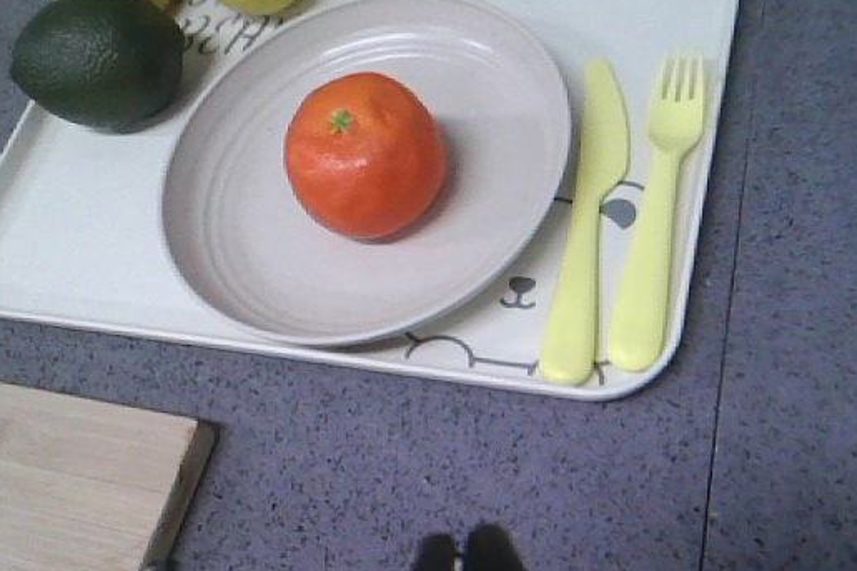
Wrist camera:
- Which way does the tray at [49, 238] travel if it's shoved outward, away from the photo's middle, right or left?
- left
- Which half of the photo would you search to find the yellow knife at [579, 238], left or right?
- right
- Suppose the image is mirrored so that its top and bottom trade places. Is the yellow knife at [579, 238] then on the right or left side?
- right
